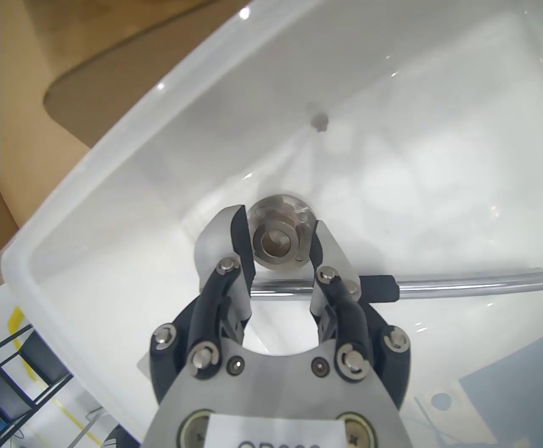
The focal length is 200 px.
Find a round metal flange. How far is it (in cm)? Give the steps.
Location: (281, 221)
Endpoints: (278, 195), (289, 269)
Size in the image = sqrt((289 - 278)^2 + (269 - 195)^2) = 75 px
Actual size: about 5.2 cm
Depth = focal length * actual size / size in the image = 200 * 5.2 / 75 = 13.9 cm
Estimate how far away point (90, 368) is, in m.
0.254
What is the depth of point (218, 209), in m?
0.153
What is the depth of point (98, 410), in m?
1.563
